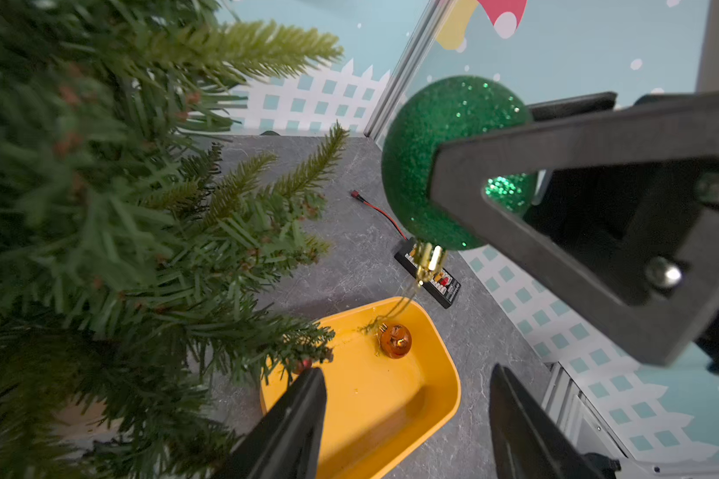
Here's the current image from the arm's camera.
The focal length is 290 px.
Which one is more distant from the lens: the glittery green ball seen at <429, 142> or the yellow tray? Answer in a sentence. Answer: As for the glittery green ball seen at <429, 142> and the yellow tray, the farther away is the yellow tray.
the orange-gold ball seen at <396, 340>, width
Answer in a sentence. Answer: The orange-gold ball seen at <396, 340> measures 1.9 inches across.
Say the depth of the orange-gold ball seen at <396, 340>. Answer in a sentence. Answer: Seen from the camera, the orange-gold ball seen at <396, 340> lies at a depth of 16.8 inches.
